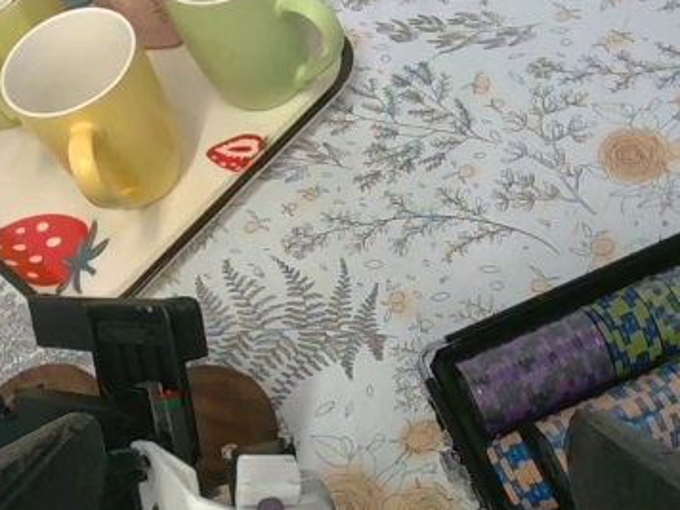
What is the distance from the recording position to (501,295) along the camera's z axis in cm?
45.8

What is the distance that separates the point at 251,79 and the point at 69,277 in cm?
16.8

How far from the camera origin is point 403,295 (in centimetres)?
47.0

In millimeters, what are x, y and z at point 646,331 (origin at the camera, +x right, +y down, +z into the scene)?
(143, 36, 384)

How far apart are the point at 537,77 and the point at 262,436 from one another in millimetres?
284

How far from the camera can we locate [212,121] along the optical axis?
22.13 inches

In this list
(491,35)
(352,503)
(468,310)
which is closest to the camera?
(352,503)

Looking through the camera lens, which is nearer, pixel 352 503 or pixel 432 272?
pixel 352 503

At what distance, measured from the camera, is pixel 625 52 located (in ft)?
1.742

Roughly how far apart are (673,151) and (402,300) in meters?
0.181

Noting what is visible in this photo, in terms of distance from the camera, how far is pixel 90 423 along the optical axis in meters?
0.141

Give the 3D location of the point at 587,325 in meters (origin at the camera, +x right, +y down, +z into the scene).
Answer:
(0.117, 0.034, 0.390)

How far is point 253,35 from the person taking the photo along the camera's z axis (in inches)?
19.33

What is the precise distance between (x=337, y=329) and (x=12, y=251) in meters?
0.225

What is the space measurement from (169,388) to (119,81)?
0.706 feet

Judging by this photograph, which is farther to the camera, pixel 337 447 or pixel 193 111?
pixel 193 111

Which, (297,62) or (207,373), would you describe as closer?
(207,373)

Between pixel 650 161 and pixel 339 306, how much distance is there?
19.9cm

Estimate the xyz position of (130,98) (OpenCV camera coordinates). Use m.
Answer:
(-0.115, -0.085, 0.463)

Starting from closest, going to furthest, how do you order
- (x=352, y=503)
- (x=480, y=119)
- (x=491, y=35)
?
(x=352, y=503), (x=480, y=119), (x=491, y=35)

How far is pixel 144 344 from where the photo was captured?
0.299 meters

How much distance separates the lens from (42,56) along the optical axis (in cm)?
48.5

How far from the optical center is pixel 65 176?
0.562m
